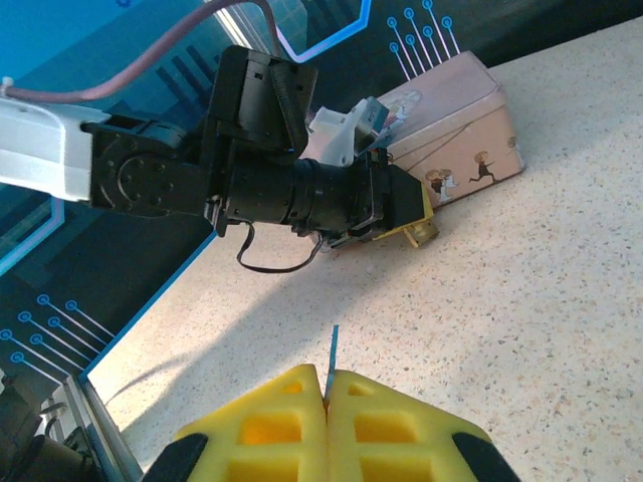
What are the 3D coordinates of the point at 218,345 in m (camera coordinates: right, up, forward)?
(-0.127, -0.123, 0.478)

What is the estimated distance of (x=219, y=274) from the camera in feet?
2.089

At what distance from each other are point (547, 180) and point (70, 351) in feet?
2.566

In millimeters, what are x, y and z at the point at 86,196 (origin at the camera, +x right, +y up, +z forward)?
(-157, 32, 259)

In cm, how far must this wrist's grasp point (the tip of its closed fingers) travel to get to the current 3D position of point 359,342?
25.8

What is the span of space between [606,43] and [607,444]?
0.482 m

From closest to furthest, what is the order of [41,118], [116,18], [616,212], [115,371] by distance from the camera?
1. [41,118]
2. [616,212]
3. [115,371]
4. [116,18]

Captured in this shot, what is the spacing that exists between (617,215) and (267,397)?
315 mm

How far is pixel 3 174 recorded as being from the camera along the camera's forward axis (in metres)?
0.252

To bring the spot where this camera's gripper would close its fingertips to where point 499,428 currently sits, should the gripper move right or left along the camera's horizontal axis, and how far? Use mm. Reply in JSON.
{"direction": "right", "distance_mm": 102}

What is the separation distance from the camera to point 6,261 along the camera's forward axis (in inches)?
25.11

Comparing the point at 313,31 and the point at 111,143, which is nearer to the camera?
the point at 111,143

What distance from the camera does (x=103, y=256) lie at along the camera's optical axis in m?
0.729

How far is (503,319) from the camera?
27.9cm

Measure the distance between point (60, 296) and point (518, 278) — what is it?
72.7cm

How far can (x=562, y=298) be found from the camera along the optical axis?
0.265m

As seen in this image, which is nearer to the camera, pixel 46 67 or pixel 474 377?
pixel 474 377

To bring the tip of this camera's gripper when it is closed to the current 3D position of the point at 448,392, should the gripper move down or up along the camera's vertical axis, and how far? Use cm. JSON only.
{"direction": "down", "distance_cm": 6.5}

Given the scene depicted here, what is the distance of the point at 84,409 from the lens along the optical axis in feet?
1.830

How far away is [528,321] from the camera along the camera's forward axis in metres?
0.267

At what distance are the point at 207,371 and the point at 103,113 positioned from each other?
29.3cm

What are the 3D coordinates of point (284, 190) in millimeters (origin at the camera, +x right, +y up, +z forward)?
(-29, 41, 296)

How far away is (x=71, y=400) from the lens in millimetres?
611

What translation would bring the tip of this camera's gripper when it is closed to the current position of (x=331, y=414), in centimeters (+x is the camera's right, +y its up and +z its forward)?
(0.0, 0.4, -2.3)

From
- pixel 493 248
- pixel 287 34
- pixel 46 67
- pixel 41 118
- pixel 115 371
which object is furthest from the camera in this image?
pixel 287 34

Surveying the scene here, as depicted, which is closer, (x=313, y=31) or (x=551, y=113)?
(x=551, y=113)

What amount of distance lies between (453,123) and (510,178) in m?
0.086
